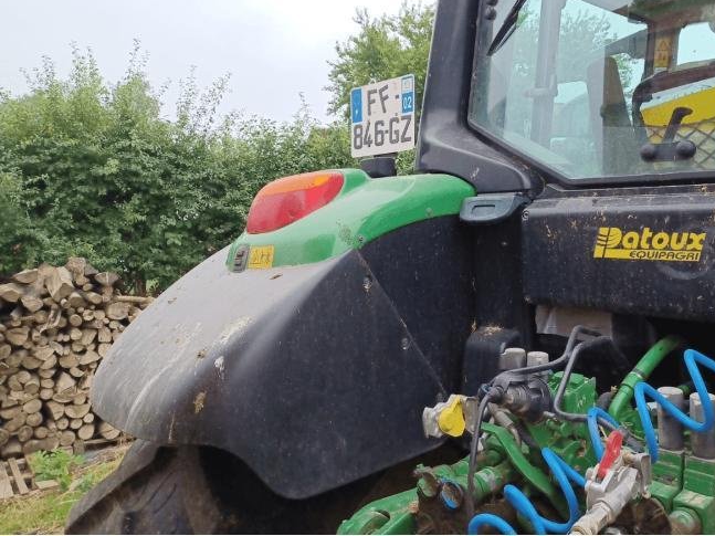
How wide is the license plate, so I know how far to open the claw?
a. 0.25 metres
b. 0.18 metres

a.

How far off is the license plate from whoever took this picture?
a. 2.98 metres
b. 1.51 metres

a.

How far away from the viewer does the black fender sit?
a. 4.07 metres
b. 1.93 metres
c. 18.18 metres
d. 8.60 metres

b.

